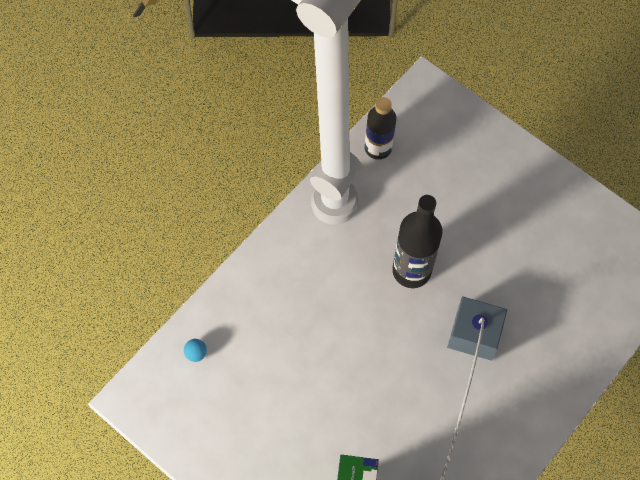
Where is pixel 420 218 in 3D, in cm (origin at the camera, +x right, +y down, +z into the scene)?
(17.1, -3.7, 199.2)

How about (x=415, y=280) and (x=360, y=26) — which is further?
(x=360, y=26)

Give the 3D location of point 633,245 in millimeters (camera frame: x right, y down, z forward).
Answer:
(608, 11, 2265)

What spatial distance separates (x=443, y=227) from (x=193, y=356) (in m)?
0.548

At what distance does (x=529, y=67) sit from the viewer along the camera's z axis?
3.198 m

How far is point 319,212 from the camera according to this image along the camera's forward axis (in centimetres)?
224.9

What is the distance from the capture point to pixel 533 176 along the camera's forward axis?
7.619 ft

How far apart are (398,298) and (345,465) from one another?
17.55 inches

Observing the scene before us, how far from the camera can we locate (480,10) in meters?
3.270

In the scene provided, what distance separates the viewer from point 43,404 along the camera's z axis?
280.2 cm

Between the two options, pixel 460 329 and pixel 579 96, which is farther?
pixel 579 96

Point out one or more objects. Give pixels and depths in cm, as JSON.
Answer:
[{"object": "bottle", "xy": [417, 245], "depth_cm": 204.6}]

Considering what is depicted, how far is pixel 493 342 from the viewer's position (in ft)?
6.931

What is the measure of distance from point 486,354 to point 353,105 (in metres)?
1.170

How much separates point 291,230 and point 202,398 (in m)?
0.372

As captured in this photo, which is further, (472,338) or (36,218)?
(36,218)

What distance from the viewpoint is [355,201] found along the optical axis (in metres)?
2.256

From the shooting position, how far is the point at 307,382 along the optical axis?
214.7 cm
